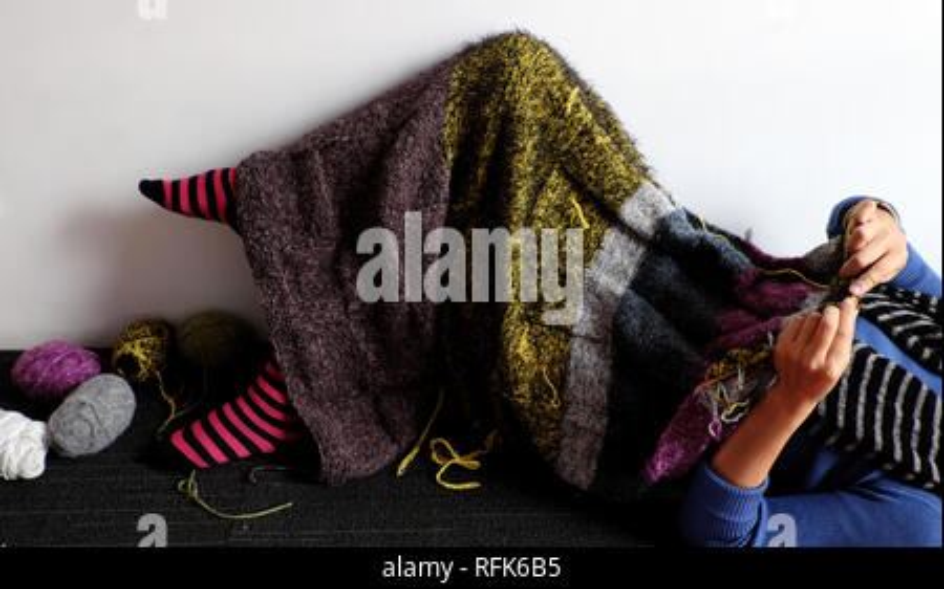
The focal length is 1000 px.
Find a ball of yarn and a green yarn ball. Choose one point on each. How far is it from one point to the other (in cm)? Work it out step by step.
Ball of yarn: pixel (53, 369), depth ≈ 154.1 cm
Green yarn ball: pixel (215, 340), depth ≈ 160.9 cm
Gap across the image ≈ 23.5 cm
Depth gap = 160.9 - 154.1 = 6.8 cm
Distance = √(gap across the image² + depth gap²) = √(23.5² + 6.8²) = 24.5 cm
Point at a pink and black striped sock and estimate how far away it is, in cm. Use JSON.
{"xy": [242, 424], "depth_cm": 149.2}
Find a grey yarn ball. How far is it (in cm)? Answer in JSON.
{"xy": [91, 416], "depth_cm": 147.3}
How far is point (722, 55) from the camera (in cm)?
153.4
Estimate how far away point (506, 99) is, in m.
1.418
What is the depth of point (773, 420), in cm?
129.6
